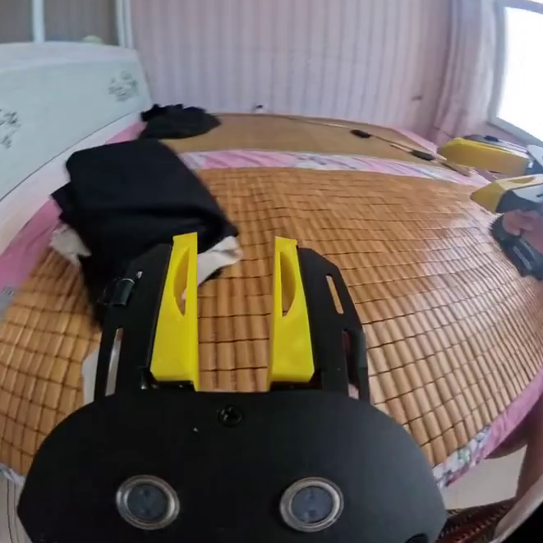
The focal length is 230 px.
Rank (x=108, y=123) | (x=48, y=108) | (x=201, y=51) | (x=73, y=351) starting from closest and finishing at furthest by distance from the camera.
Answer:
(x=73, y=351)
(x=48, y=108)
(x=108, y=123)
(x=201, y=51)

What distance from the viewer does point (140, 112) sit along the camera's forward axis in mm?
1104

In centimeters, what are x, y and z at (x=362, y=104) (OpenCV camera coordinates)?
(82.4, -134.8, 155.2)

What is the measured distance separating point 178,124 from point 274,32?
1.060m

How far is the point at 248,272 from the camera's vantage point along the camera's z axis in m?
0.414

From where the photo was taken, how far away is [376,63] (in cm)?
130.0

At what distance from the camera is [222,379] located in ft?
0.919

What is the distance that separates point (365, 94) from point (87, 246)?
2.153 metres

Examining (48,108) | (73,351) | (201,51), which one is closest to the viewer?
(73,351)

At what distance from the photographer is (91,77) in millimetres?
579

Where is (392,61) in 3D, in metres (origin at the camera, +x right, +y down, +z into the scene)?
(1.114, -1.681, 1.287)

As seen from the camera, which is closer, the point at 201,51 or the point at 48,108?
the point at 48,108

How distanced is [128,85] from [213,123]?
0.623m

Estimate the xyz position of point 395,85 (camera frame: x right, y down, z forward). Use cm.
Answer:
(116.6, -154.3, 144.8)

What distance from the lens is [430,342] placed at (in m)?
0.343

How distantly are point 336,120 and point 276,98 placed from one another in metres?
0.515

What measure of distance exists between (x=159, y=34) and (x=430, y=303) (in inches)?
81.29

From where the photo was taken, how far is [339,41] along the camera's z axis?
1151 mm

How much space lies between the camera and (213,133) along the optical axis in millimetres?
1030

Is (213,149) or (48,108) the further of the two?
(213,149)

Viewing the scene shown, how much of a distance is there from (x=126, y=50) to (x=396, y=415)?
1.974 metres

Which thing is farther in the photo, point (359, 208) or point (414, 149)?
point (414, 149)

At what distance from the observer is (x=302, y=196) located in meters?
0.626
